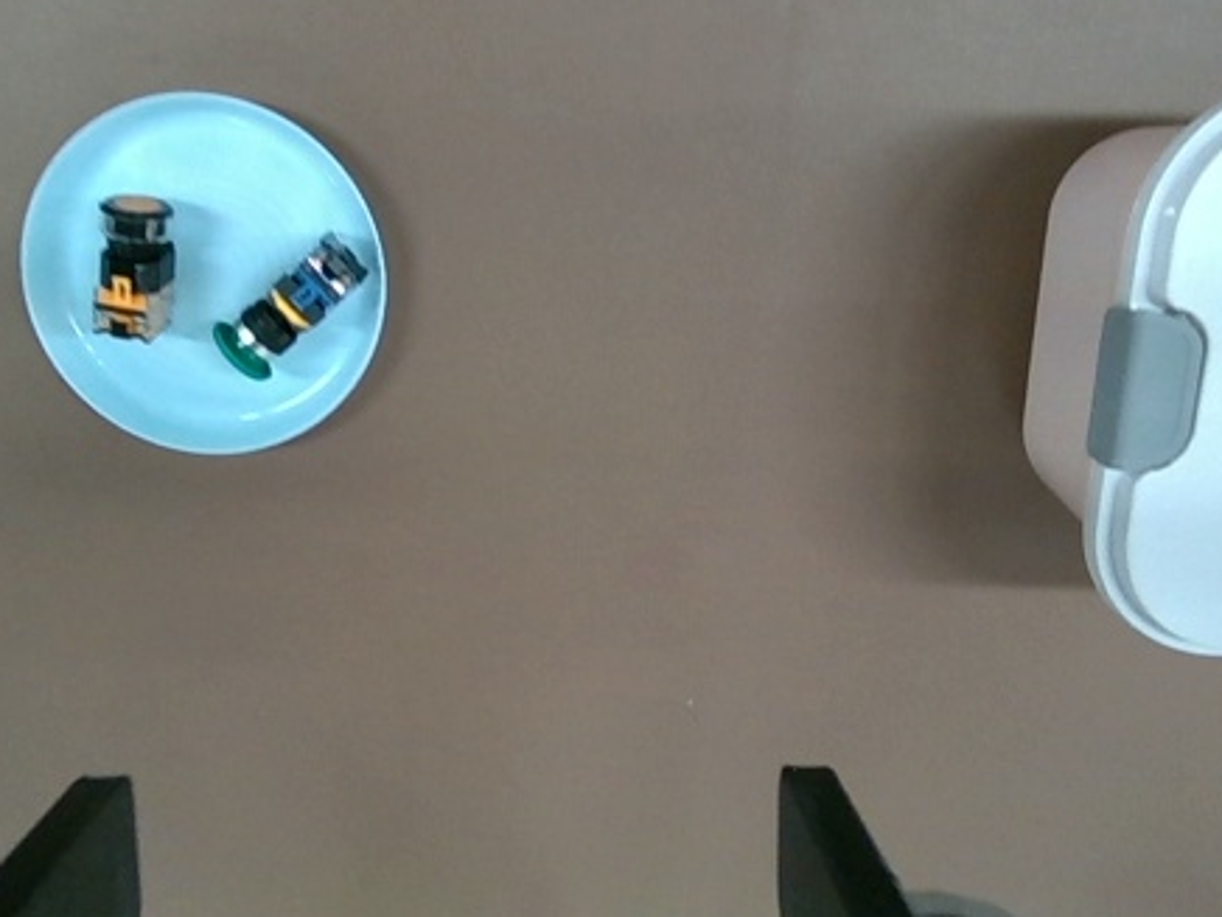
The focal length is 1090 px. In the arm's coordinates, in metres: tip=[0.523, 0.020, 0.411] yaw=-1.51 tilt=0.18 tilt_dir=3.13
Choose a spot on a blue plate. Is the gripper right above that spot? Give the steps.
Blue plate: pixel (253, 186)
Spot straight below the gripper: (523, 282)
Error right in the image ≈ -0.137 m
Error up in the image ≈ 0.052 m
Image right, in the arm's axes = (cos(yaw), sin(yaw)) = (cos(-1.51), sin(-1.51)) = (0.061, -0.998)
Image up, in the arm's axes = (-sin(yaw), cos(yaw)) = (0.998, 0.061)
Move = error right × image right + error up × image up = -0.137 × (0.061, -0.998) + 0.052 × (0.998, 0.061) = (0.044, 0.140) m
Goal = tip + move = (0.523, 0.020) + (0.044, 0.140) = (0.567, 0.160) m
Length of the move = √(0.044² + 0.140²) = 0.147 m
Lined up (within 0.02 m)? 0.147 ≥ 0.02, so no
